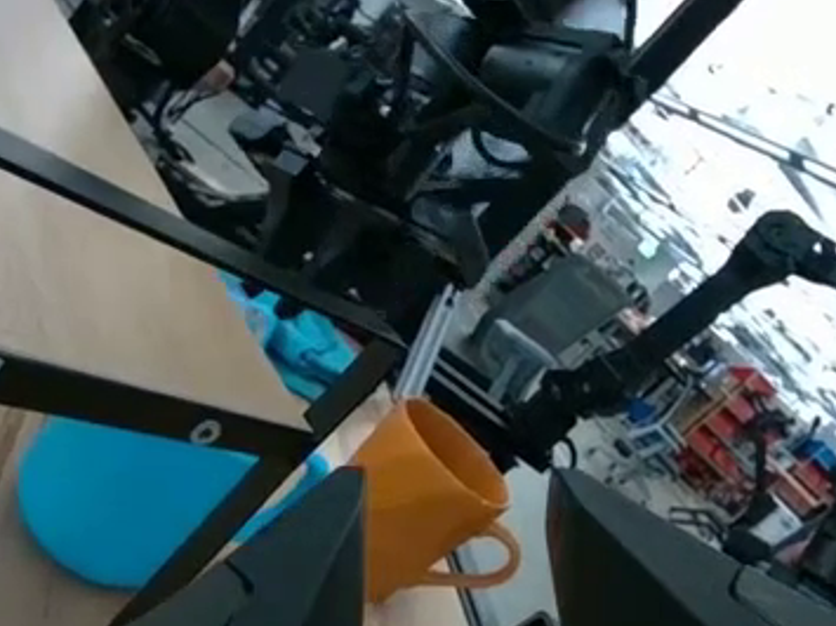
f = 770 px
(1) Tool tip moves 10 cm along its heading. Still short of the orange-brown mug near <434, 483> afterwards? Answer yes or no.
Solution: Yes
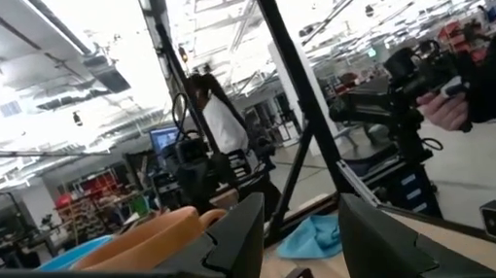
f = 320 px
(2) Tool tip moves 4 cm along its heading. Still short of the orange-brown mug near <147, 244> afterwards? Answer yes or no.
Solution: Yes
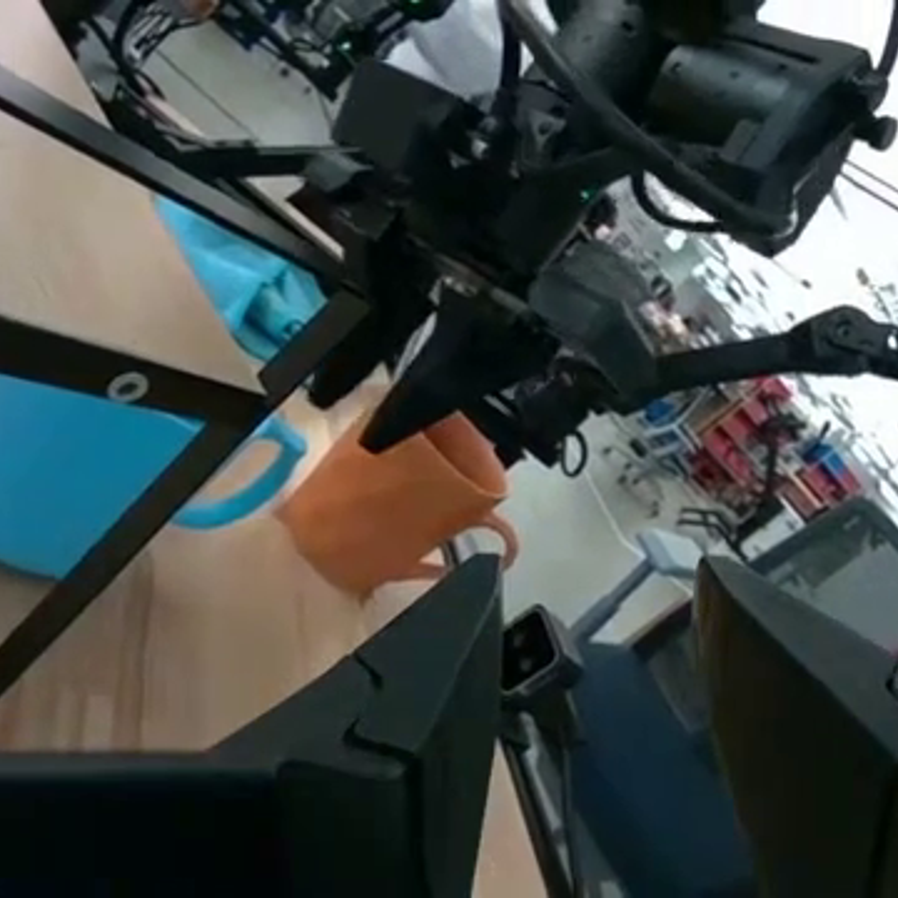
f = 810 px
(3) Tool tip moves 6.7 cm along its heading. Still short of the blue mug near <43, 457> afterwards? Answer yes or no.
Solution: Yes
